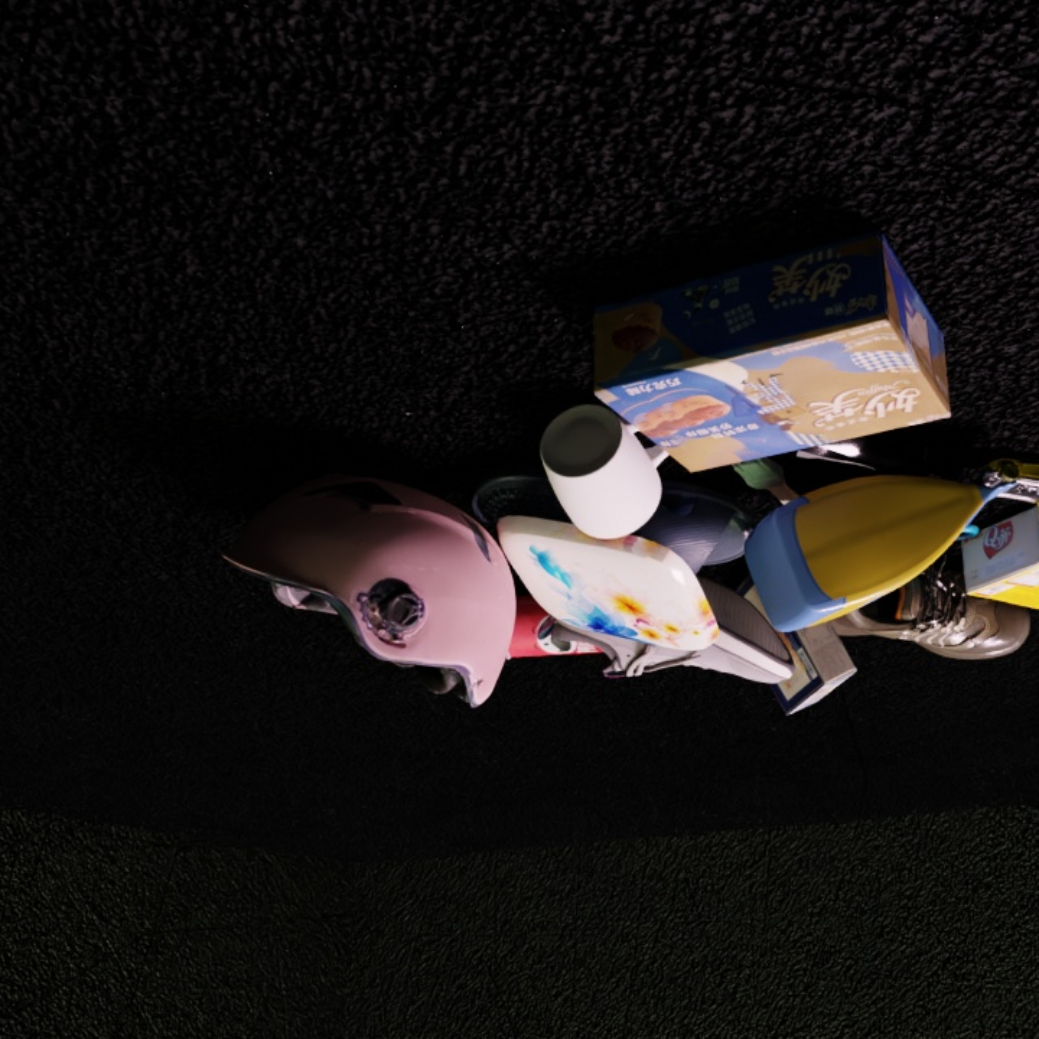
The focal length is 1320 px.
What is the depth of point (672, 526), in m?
1.135
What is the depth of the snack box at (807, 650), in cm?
139.7
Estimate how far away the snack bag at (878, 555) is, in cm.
114.2
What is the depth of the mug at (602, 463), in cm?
105.7
